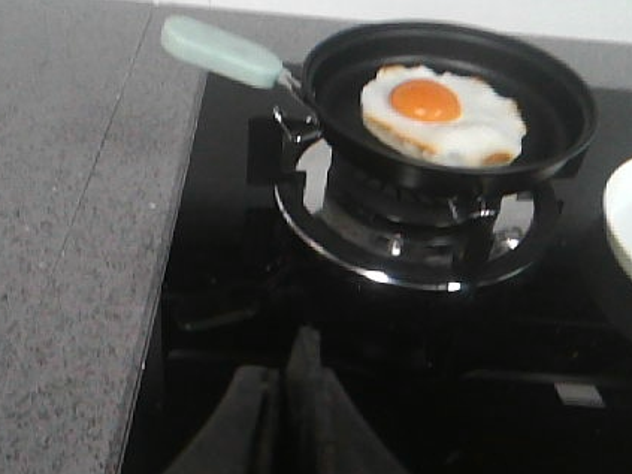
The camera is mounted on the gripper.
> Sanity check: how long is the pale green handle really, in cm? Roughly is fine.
Approx. 6 cm.
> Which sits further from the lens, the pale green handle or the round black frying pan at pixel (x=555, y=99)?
The round black frying pan.
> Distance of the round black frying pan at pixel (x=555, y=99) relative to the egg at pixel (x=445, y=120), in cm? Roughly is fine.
Approx. 8 cm.
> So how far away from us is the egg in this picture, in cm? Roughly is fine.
Approx. 41 cm.
